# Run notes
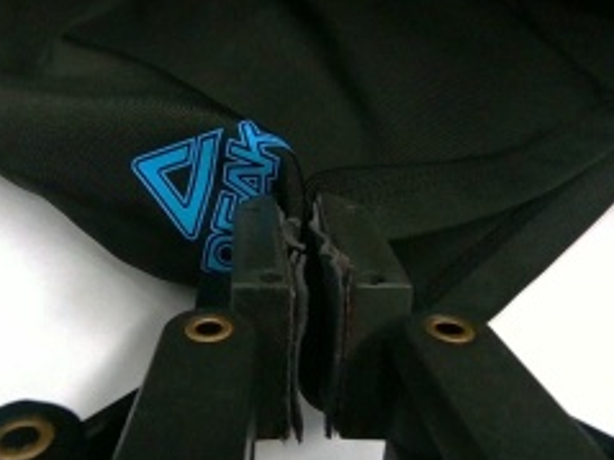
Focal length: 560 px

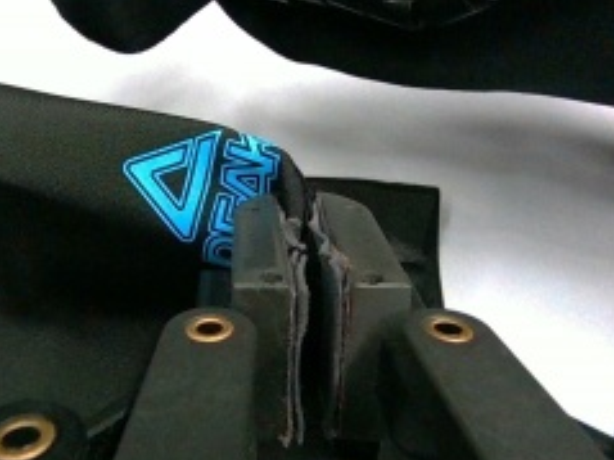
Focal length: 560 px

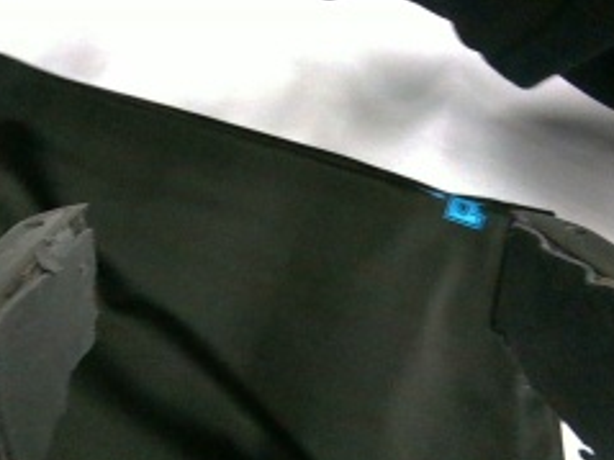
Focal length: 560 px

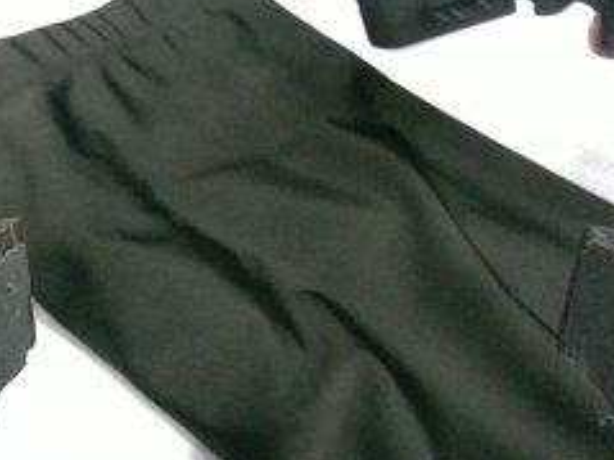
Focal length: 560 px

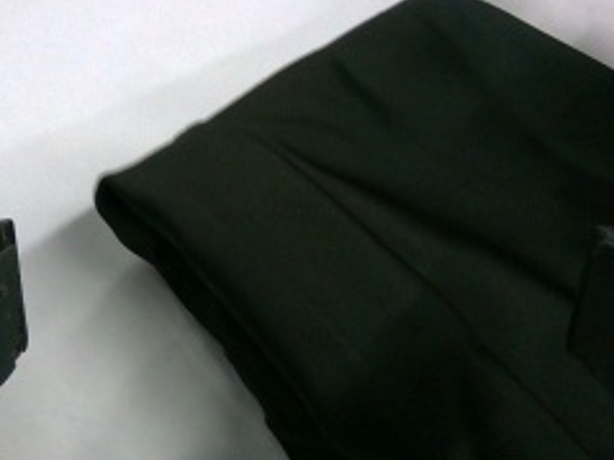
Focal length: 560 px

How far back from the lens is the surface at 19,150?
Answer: ~14.3 cm
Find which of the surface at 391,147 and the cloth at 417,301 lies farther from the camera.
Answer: the surface at 391,147
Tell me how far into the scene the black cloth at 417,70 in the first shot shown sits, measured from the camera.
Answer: ~17.6 cm
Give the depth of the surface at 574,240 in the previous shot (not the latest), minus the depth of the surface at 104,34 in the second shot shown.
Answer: 9.7 cm
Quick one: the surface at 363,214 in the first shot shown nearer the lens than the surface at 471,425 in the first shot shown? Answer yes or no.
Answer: no
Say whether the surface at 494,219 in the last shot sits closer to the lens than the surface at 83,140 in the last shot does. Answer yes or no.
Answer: no
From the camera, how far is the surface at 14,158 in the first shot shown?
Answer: ~13.2 cm
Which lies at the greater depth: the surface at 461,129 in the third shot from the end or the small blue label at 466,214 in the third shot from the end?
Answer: the surface at 461,129 in the third shot from the end
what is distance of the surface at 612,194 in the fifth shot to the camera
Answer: ~22.1 cm
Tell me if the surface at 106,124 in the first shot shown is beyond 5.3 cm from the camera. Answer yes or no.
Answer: yes
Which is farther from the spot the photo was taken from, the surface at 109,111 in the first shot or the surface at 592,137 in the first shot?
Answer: the surface at 592,137 in the first shot
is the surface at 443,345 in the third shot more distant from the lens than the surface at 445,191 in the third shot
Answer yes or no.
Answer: no
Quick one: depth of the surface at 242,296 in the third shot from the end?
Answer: ~18.1 cm
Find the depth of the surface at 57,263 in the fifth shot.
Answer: ~13.2 cm
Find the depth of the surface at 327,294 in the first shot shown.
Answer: ~8.7 cm
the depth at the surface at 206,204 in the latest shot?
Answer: ~15.6 cm
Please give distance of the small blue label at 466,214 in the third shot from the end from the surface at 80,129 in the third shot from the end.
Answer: ~14.3 cm
